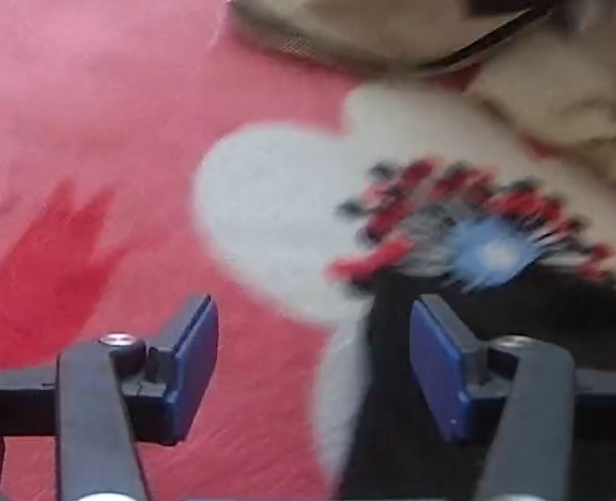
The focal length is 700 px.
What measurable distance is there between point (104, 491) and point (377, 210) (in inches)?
8.28

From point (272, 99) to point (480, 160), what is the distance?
0.333ft

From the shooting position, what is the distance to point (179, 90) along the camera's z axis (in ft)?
0.952

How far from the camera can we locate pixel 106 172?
0.242m

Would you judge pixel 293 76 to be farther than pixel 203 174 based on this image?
Yes

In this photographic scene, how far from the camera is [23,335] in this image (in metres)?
0.185

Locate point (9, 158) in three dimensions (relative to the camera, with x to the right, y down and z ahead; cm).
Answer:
(-10.7, -3.1, 23.2)

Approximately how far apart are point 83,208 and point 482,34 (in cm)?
23.0

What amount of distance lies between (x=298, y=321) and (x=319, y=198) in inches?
2.51

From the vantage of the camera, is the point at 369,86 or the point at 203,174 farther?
the point at 369,86

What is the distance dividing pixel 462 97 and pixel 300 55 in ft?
0.297

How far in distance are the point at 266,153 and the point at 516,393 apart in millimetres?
203

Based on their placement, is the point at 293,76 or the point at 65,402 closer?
the point at 65,402

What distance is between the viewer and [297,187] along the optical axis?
0.267 m

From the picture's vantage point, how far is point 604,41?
332mm

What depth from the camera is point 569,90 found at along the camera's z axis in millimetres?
338

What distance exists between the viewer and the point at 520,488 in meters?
0.068

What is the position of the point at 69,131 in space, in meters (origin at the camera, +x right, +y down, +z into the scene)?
(-0.092, -0.044, 0.252)

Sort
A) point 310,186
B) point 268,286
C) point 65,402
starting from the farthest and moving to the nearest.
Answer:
point 310,186, point 268,286, point 65,402

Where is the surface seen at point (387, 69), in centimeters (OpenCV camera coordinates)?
(4.2, -9.4, 35.3)

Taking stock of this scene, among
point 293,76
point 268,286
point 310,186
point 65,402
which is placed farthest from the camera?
point 293,76

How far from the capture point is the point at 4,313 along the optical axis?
0.187m

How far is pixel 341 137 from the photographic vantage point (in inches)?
11.81
